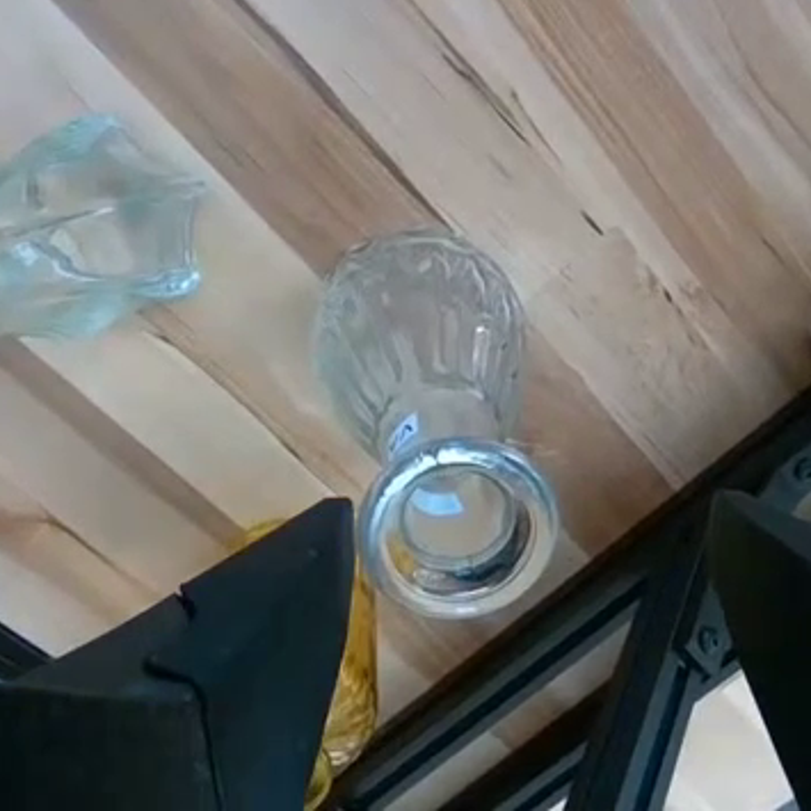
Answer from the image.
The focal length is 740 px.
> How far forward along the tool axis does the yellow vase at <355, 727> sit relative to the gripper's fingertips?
Estimated 7.5 centimetres.
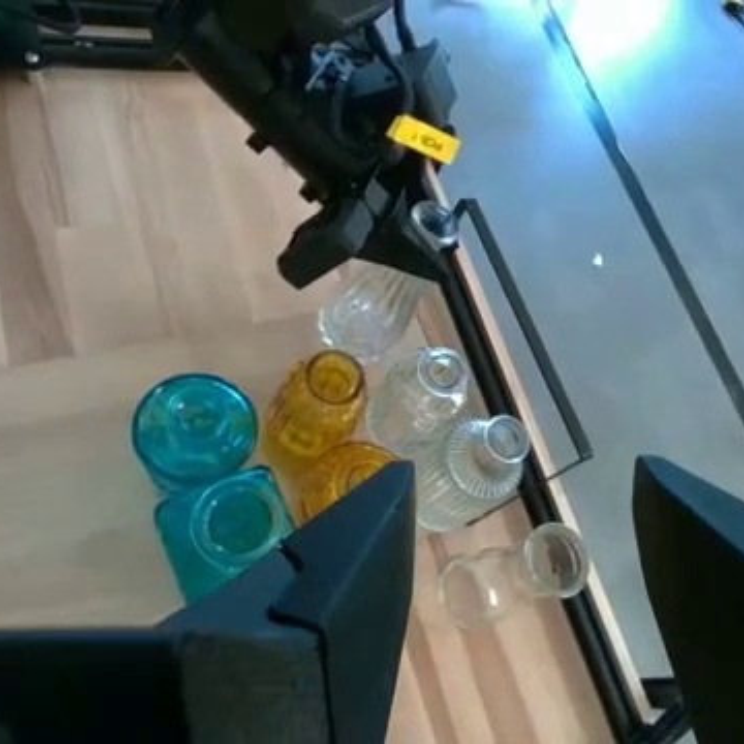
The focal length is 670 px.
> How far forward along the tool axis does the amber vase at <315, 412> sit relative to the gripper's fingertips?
Estimated 27.5 centimetres.
